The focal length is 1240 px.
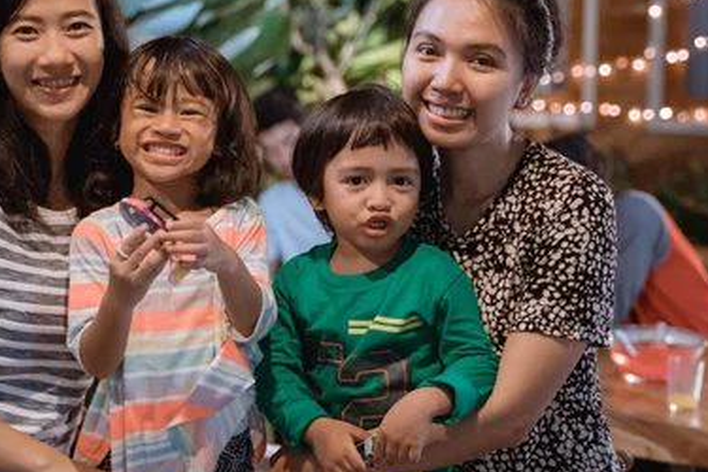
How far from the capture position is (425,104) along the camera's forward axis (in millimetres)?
1511

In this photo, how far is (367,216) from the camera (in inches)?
58.5

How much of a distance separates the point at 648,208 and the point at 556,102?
15.1 ft

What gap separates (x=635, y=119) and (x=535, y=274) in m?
6.16

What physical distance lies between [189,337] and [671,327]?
1755mm

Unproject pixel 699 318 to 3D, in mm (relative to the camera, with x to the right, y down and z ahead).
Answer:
(879, 209, 3198)

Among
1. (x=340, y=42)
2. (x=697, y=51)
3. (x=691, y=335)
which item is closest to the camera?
(x=691, y=335)

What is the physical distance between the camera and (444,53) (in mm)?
1497

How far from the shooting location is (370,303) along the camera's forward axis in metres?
1.48

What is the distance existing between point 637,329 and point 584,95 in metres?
4.90

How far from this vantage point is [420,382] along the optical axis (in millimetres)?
1461

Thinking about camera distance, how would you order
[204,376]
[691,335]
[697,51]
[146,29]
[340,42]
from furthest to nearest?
1. [697,51]
2. [340,42]
3. [146,29]
4. [691,335]
5. [204,376]

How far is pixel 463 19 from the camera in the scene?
149 cm

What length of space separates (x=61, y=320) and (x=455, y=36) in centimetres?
58

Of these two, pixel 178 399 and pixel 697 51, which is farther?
pixel 697 51

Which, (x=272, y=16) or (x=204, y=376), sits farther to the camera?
(x=272, y=16)

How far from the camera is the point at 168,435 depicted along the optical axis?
142 cm

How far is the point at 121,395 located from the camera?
56.3 inches

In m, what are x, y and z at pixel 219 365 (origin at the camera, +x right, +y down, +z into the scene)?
(-0.15, 0.15, 1.42)

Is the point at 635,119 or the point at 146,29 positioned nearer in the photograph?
the point at 146,29

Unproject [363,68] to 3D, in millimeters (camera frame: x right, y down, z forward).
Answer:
(44, -783, 5810)

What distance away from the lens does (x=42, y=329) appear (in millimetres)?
1442

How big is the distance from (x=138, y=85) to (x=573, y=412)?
0.65 metres
